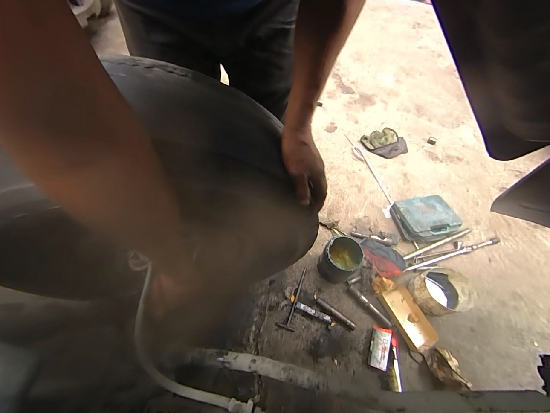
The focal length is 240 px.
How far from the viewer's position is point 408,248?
1.017 m

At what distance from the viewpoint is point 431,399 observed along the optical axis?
40.8 cm

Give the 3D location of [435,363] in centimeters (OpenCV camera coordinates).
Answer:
(53.4, 52.2, 78.8)

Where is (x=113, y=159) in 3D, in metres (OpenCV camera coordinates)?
(-0.133, -0.039, 0.194)

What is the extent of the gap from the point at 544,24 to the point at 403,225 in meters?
0.940

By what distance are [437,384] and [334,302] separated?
38.4cm

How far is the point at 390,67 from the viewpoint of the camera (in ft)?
5.143

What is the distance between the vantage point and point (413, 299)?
878 millimetres

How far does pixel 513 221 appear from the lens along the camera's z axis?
42.73 inches

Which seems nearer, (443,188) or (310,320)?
(310,320)

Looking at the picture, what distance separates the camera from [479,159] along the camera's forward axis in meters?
1.246

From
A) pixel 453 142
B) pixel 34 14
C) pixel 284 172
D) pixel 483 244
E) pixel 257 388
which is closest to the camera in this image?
pixel 34 14

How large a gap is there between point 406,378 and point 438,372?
9.9 cm

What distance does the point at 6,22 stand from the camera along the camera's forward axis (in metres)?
0.110

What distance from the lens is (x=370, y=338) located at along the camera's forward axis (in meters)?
0.841

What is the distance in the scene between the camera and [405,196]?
3.711 ft

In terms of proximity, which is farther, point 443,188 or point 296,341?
point 443,188

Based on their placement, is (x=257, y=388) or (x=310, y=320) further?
(x=310, y=320)

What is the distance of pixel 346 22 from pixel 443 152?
1.276 metres

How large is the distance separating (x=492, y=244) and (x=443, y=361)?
0.568 meters

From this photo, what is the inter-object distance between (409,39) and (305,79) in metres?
2.037

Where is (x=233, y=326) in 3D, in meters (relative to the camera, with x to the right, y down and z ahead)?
(-0.151, 0.430, 0.853)

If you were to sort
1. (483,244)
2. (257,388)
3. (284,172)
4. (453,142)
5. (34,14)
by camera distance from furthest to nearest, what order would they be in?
1. (453,142)
2. (483,244)
3. (257,388)
4. (284,172)
5. (34,14)
